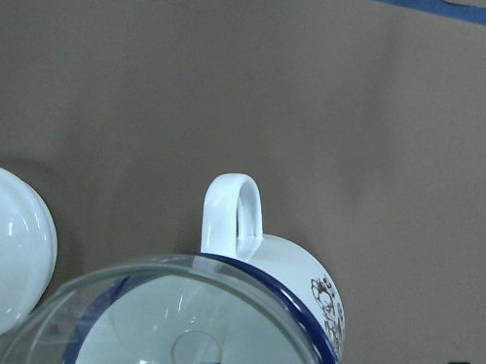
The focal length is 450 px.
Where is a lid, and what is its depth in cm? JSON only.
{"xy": [22, 235], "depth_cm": 26.9}
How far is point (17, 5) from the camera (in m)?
0.292
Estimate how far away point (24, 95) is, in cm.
28.7
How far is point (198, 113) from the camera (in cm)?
27.0
